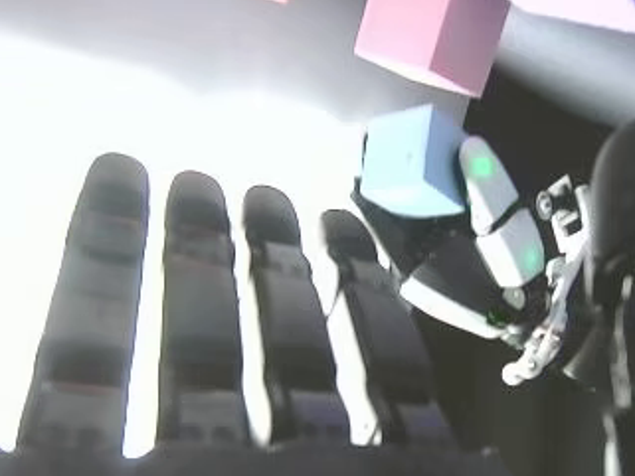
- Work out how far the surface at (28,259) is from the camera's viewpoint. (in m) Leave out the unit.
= 0.495
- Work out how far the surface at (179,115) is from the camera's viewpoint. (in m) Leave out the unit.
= 0.540
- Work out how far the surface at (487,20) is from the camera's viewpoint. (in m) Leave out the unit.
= 0.415
